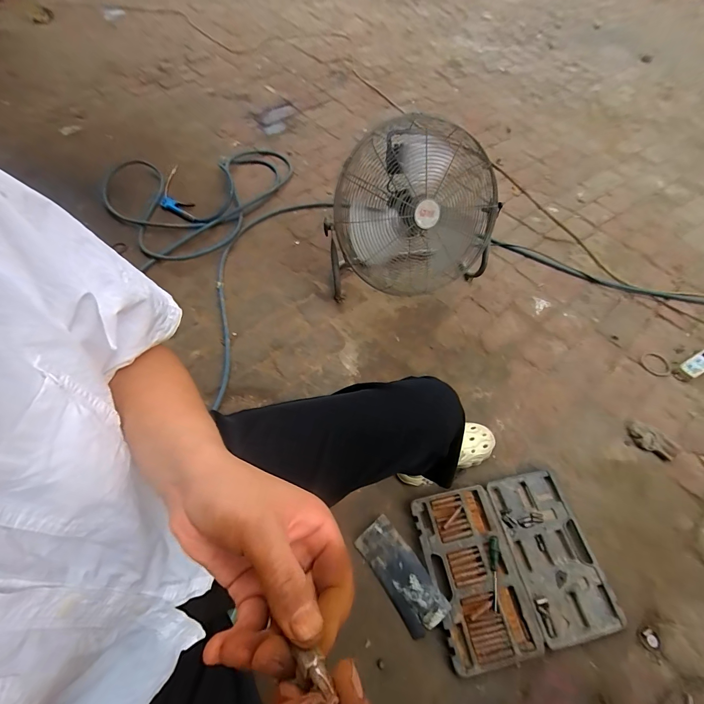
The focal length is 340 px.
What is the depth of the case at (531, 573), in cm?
79.6
